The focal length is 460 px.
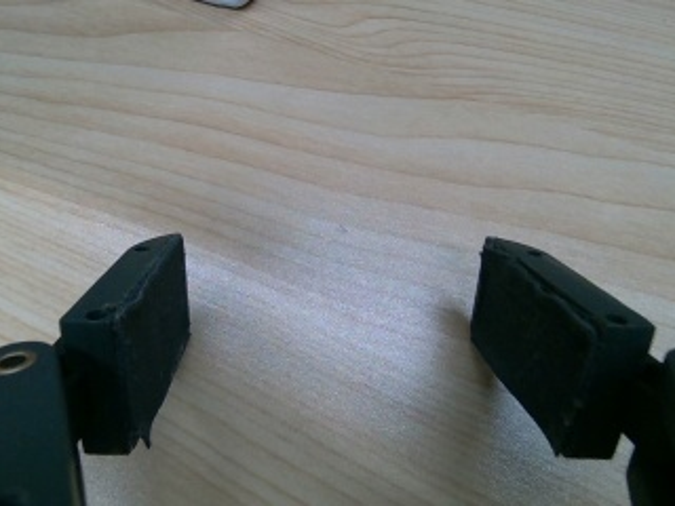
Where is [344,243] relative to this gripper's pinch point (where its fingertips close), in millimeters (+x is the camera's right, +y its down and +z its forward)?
(4, -9, 8)

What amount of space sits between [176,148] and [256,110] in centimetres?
2.8

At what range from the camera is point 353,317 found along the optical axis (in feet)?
0.37

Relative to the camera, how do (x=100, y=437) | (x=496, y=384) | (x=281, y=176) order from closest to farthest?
(x=100, y=437)
(x=496, y=384)
(x=281, y=176)

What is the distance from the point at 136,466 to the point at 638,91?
18.3cm

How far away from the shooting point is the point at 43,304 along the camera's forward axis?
0.10m

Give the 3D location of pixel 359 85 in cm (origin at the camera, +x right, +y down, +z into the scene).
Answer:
(0.7, -5.4, 14.9)

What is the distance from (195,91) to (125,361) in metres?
0.10

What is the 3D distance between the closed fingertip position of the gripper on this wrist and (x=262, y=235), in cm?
2.2

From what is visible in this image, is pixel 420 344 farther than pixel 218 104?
No

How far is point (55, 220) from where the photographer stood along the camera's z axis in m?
0.12

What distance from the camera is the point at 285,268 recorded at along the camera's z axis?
0.380ft

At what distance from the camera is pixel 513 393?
0.08 meters

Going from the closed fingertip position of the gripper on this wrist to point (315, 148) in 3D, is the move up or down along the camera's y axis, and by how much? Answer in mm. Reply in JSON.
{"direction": "up", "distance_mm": 37}

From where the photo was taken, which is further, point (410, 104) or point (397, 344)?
point (410, 104)

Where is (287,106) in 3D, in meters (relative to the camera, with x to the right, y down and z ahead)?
(-0.016, -0.046, 0.142)

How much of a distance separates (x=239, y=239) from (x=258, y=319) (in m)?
0.02

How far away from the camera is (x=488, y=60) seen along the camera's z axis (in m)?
0.16

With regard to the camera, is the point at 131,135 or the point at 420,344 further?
the point at 131,135

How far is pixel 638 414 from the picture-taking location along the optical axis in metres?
0.07

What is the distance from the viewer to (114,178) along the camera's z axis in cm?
12.4

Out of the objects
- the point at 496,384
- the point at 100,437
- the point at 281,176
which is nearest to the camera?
the point at 100,437

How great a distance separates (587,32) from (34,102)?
0.19 m

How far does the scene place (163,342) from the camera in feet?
0.25

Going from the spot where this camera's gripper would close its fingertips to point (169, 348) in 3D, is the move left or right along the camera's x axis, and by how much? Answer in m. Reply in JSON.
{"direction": "left", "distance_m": 0.028}

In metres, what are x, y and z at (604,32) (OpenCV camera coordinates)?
(0.095, -0.079, 0.172)

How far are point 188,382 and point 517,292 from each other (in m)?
0.07
